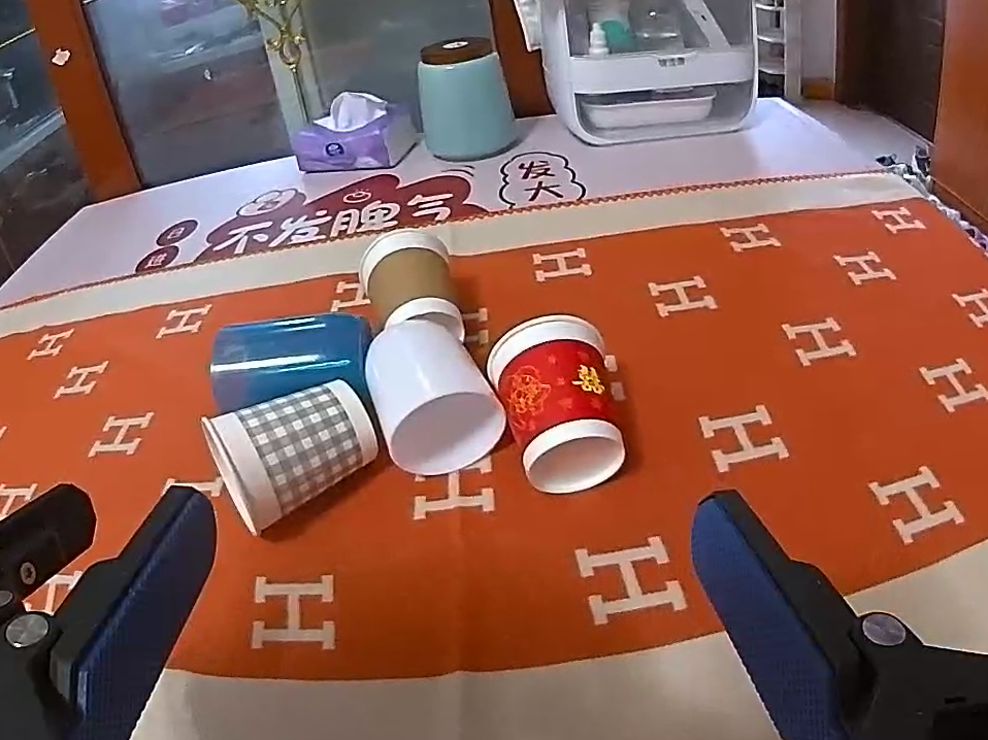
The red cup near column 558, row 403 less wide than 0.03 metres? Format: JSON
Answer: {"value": false}
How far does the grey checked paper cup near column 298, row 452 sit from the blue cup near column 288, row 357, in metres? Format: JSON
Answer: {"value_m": 0.084}
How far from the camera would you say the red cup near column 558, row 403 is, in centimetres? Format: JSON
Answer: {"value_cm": 32.2}
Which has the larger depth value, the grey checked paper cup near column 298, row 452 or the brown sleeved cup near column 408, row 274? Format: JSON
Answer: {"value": "brown sleeved cup"}
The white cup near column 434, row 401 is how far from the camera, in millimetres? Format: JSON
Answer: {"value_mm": 337}
